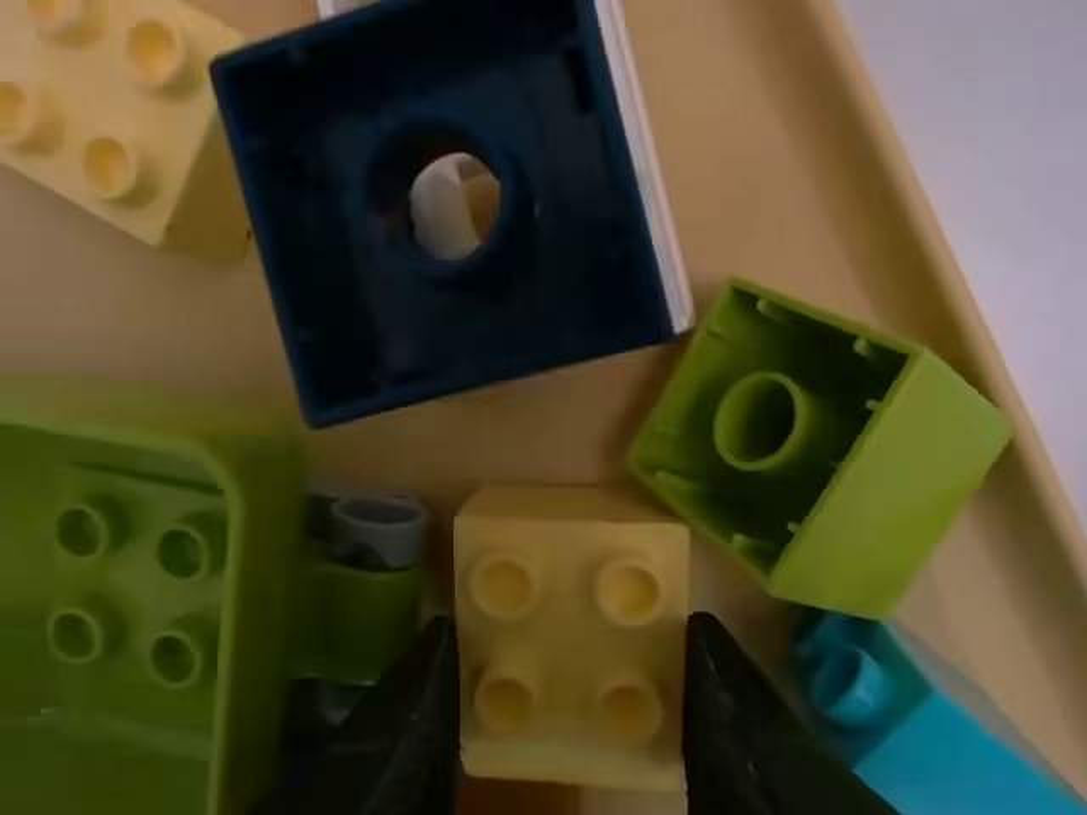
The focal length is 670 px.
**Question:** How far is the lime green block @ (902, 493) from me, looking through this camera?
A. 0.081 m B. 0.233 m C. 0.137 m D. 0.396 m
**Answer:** A

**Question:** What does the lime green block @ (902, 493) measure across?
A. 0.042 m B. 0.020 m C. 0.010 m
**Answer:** A

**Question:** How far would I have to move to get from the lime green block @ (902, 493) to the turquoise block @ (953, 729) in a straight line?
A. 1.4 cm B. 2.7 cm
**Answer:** B

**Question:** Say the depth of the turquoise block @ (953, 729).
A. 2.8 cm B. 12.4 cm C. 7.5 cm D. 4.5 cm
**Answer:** C

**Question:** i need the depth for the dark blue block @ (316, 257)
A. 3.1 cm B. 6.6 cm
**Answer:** B

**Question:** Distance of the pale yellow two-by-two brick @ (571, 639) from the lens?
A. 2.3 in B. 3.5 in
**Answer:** B

